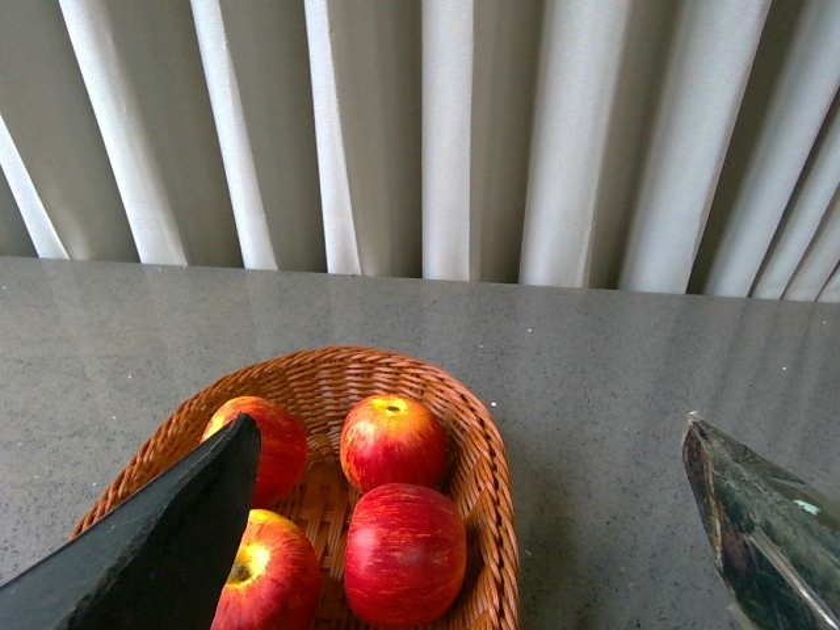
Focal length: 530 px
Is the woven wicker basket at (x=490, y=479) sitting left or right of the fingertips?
The answer is right.
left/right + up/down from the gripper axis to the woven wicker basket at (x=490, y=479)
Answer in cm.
Shift 3.4 cm right and 17.2 cm down.
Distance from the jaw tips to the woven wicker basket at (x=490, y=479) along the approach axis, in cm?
15.0 cm from the fingertips.
